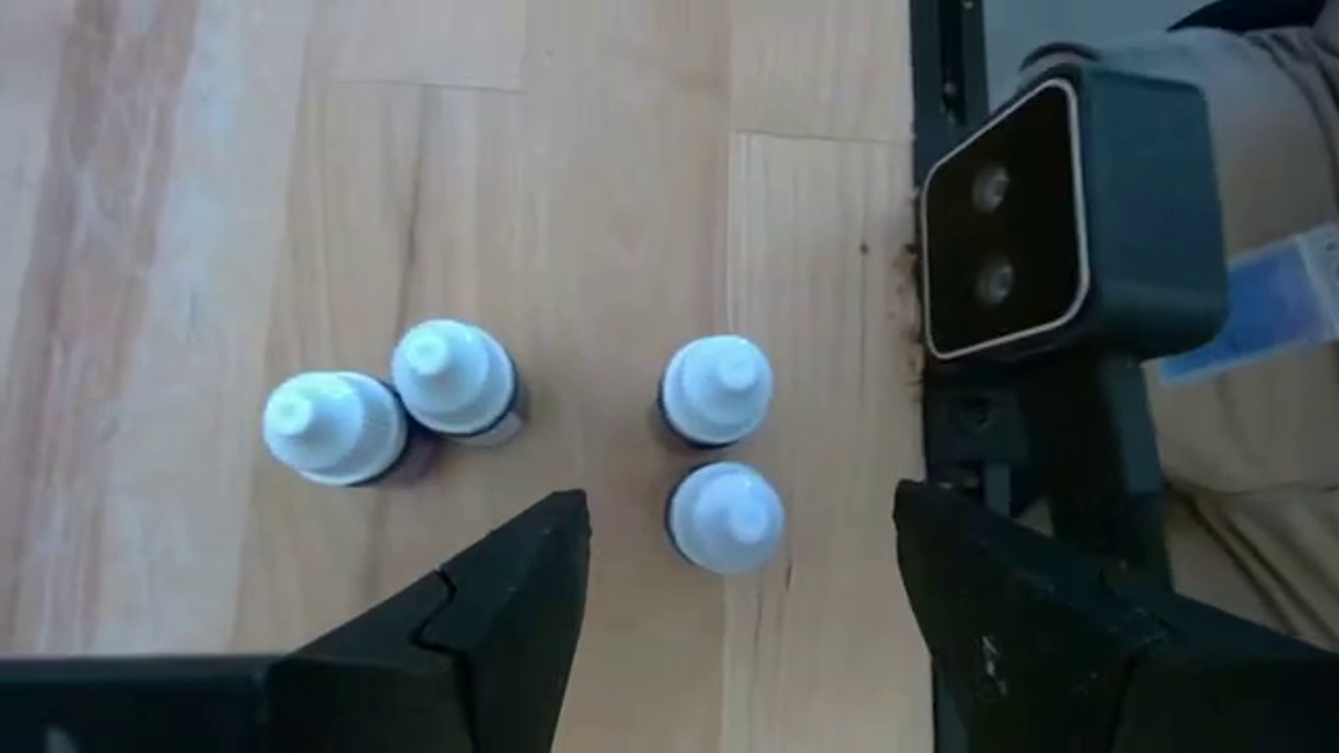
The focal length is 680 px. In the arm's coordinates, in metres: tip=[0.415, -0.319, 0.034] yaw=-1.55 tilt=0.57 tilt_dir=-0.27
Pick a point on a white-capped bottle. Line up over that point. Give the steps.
White-capped bottle: at (714, 398)
Going straight down, the gripper lands at: (737, 502)
Gap right in the image ≈ -0.006 m
Gap up in the image ≈ 0.014 m
Image right, in the arm's axes = (cos(yaw), sin(yaw)) = (cos(-1.55), sin(-1.55)) = (0.021, -1.000)
Image up, in the arm's axes = (-sin(yaw), cos(yaw)) = (1.000, 0.021)
Move = gap right × image right + gap up × image up = -0.006 × (0.021, -1.000) + 0.014 × (1.000, 0.021) = (0.014, 0.006) m
New position = tip + move = (0.415, -0.319) + (0.014, 0.006) = (0.429, -0.313) m
Distance to move = √(0.014² + 0.006²) = 0.015 m
Already lined up (within 0.02 m)? 0.015 < 0.02, so yes
